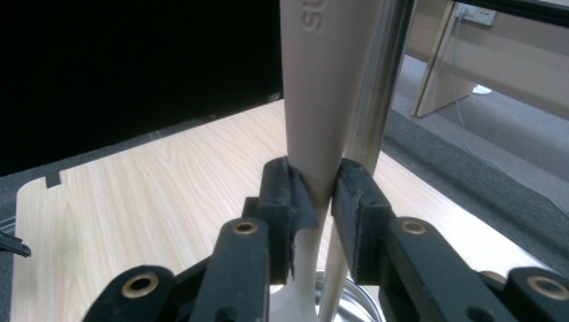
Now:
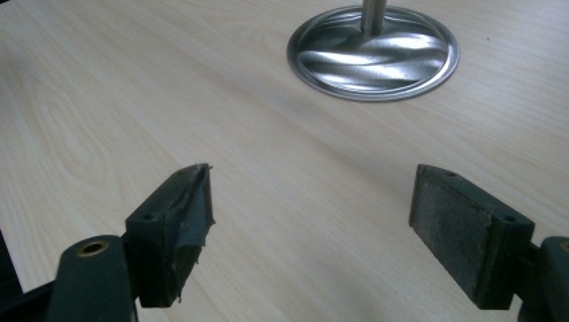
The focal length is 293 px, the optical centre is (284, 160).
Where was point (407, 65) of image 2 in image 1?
out of view
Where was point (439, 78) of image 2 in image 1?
out of view
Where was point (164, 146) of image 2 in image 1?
out of view
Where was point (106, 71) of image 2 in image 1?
hidden
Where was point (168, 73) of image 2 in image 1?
hidden
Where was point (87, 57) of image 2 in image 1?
[117, 259]
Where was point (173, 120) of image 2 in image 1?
out of view
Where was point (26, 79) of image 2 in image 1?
[68, 271]
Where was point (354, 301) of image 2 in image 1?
out of view
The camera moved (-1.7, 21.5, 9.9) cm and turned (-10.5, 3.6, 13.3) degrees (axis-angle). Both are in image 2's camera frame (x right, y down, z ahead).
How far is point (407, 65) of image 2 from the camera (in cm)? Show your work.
Same point in image 1: out of view, so can't triangulate
Depth by eye ≈ 23.4 cm
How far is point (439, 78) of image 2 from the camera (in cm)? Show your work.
Same point in image 1: out of view, so can't triangulate
Depth by eye ≈ 22.5 cm
